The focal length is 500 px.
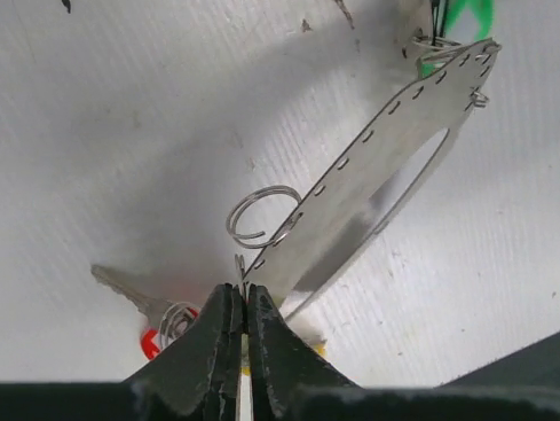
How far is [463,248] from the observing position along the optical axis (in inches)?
10.58

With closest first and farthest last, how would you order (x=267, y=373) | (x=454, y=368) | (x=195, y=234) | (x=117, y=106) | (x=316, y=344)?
(x=267, y=373)
(x=117, y=106)
(x=195, y=234)
(x=316, y=344)
(x=454, y=368)

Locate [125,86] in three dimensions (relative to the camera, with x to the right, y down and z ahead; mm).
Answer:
(-61, -48, 195)

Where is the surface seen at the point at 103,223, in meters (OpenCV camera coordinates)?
(-0.078, 0.006, 0.215)

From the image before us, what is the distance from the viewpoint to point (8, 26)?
6.95 inches

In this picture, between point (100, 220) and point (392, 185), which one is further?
point (392, 185)

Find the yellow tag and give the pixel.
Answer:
(318, 349)

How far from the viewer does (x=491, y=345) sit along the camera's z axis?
0.306 metres

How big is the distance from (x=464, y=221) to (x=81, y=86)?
0.193m

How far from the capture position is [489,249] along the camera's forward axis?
0.898ft

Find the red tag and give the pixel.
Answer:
(152, 345)

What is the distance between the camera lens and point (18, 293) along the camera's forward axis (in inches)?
8.61

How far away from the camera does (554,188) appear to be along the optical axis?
267mm

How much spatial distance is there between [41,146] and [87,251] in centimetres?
5.1

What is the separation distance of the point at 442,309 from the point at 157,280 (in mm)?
160

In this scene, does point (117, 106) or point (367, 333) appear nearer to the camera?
point (117, 106)

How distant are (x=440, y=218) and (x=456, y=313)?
66 millimetres

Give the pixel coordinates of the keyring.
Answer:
(261, 194)

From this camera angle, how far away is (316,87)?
0.214 m

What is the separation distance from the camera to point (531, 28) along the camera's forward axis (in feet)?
0.741
